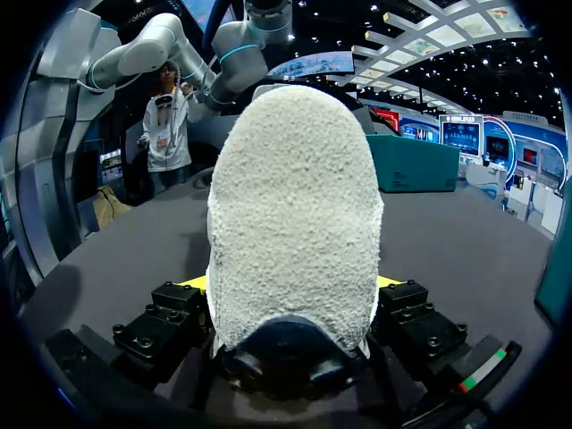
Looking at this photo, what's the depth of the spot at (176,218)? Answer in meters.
0.290
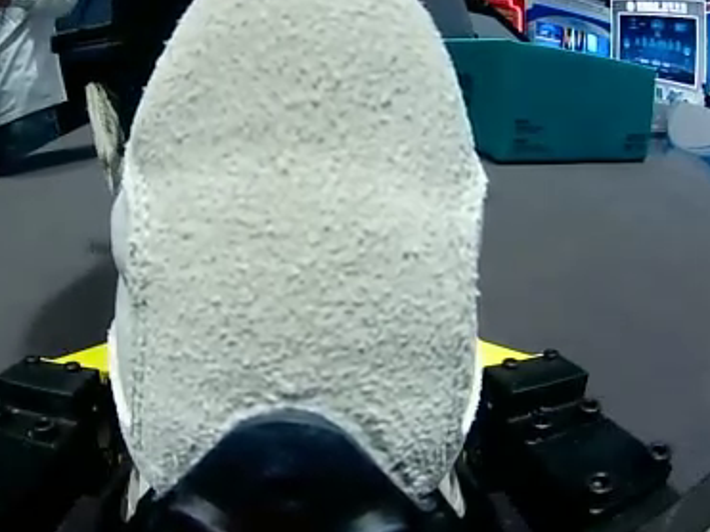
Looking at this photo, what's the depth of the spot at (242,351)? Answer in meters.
0.054
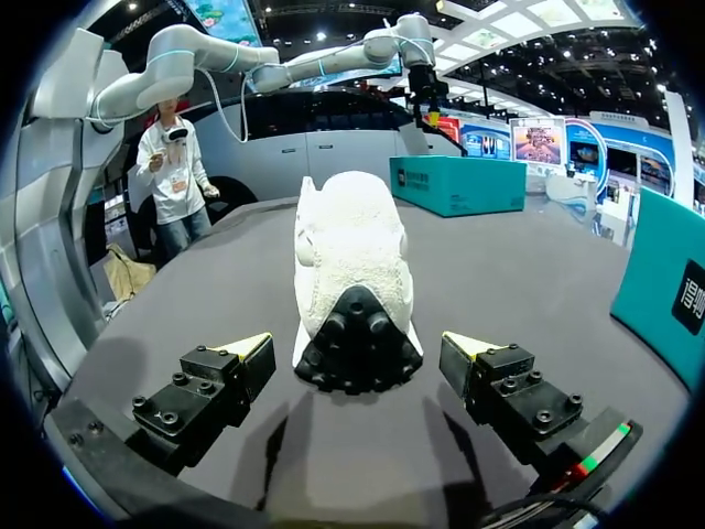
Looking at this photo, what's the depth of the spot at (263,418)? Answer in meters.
0.111
